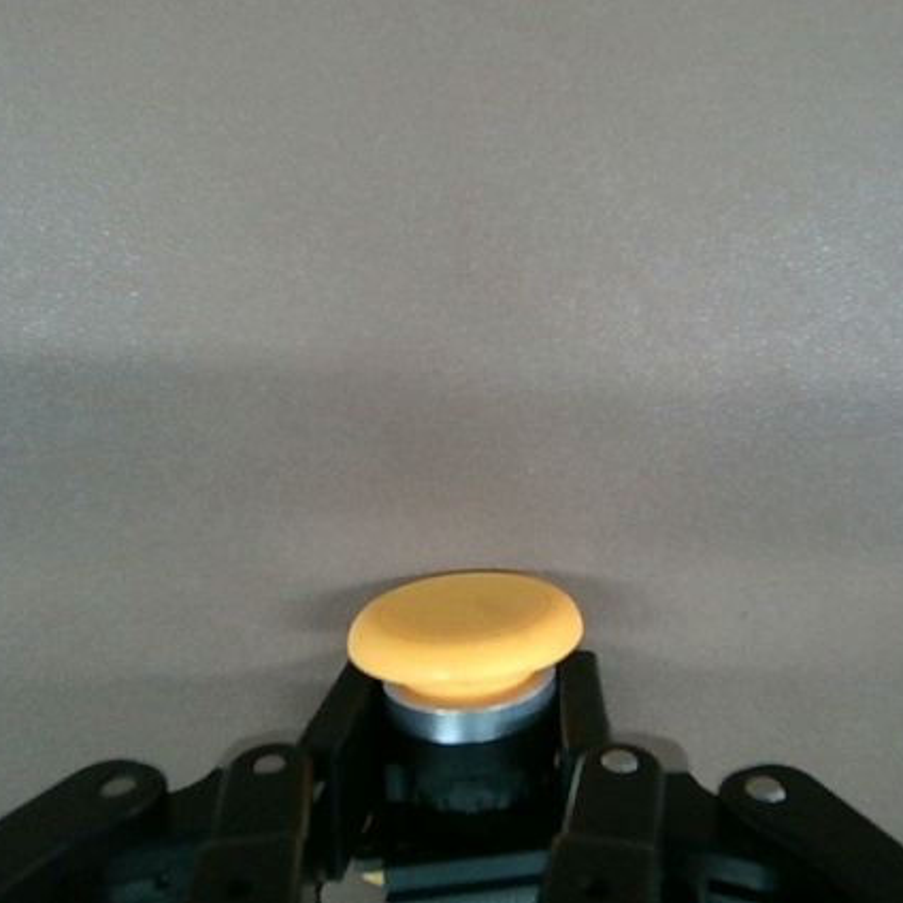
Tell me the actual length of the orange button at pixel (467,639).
About 3.7cm.
